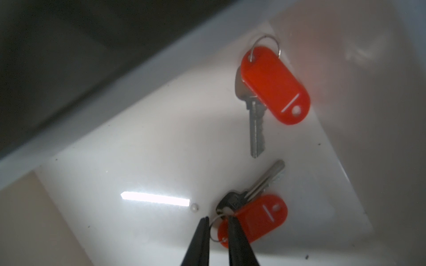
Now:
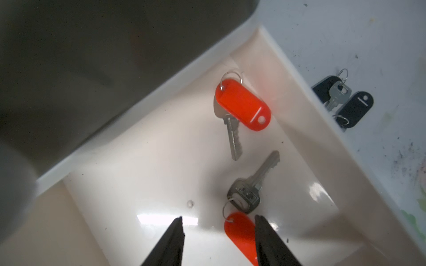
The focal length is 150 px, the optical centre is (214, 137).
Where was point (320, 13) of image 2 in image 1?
out of view
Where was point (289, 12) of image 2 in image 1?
out of view
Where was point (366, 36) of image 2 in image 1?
out of view
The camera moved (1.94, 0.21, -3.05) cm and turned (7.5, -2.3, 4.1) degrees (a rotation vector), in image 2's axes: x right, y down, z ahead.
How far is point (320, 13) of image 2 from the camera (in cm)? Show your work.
Match in image 1: out of view, so can't triangulate
Depth by eye ≈ 19.4 cm
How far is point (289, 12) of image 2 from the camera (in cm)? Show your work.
Match in image 1: out of view, so can't triangulate
Depth by eye ≈ 20.1 cm
